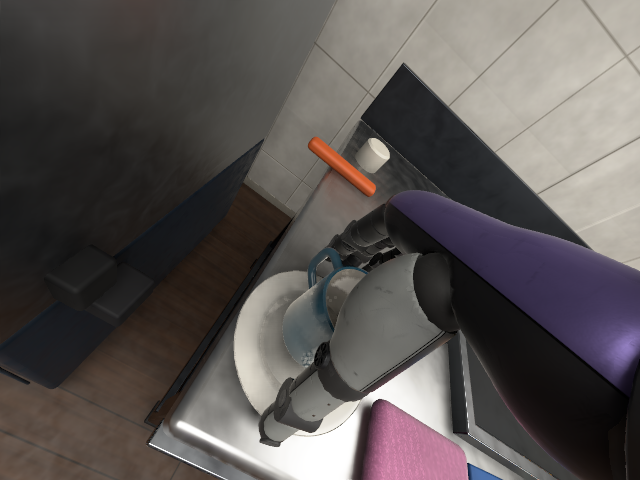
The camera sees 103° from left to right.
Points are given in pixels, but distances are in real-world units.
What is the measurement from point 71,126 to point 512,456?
704 mm

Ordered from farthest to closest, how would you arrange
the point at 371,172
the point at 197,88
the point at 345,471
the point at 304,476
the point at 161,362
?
the point at 161,362
the point at 371,172
the point at 197,88
the point at 345,471
the point at 304,476

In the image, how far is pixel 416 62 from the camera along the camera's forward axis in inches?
39.84

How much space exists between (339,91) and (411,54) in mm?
320

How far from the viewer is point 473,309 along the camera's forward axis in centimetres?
9.5

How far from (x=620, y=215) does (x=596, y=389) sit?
66.10 inches

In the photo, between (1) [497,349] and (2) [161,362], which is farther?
(2) [161,362]

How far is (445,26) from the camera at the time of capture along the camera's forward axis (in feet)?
3.022

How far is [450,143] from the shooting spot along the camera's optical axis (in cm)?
76.6

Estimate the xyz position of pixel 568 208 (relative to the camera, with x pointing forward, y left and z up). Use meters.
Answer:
(1.187, -1.160, 0.147)

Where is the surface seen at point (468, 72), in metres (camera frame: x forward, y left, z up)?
(0.984, -0.574, 0.648)

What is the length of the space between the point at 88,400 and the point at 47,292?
67.4cm

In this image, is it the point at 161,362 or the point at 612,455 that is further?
the point at 161,362

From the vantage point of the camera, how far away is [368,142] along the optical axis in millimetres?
612

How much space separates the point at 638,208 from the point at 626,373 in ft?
5.513

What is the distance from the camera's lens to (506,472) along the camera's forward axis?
15.21 inches

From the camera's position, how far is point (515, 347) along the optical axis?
0.078m

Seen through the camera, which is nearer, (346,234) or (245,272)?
(346,234)

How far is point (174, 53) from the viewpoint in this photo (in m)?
0.321

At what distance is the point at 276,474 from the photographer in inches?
9.22

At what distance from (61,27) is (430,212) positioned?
313 mm

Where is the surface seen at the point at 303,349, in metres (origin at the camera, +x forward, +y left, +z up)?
(0.252, 0.016, -0.109)

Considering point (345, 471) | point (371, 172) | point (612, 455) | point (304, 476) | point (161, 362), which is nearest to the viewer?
point (612, 455)
